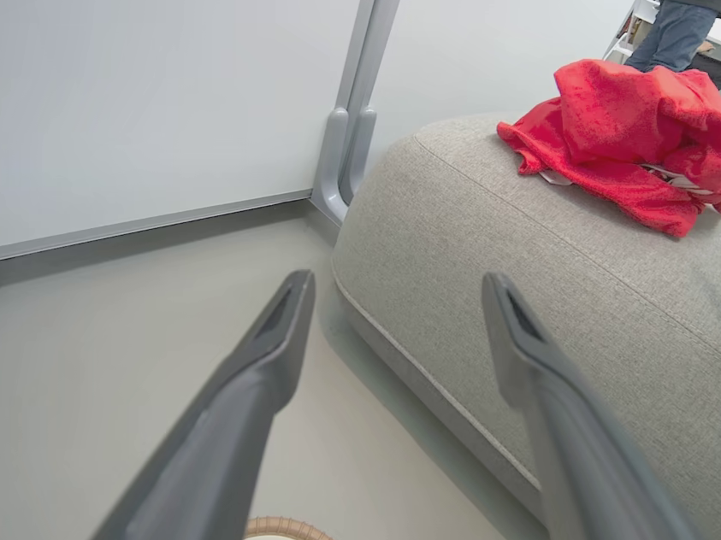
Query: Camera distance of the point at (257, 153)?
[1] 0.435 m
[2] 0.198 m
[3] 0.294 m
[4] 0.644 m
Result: 4
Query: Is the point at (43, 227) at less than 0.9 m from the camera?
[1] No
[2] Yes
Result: 2
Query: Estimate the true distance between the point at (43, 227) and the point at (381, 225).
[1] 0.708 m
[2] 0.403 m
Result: 2
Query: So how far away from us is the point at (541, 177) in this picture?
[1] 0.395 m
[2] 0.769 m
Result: 1
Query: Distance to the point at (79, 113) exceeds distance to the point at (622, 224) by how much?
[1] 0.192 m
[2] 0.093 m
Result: 2
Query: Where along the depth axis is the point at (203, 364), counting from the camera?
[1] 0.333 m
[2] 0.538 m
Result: 2
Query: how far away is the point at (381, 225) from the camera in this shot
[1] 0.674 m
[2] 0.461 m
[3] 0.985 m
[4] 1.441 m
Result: 2
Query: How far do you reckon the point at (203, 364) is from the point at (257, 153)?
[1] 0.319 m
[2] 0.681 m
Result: 1
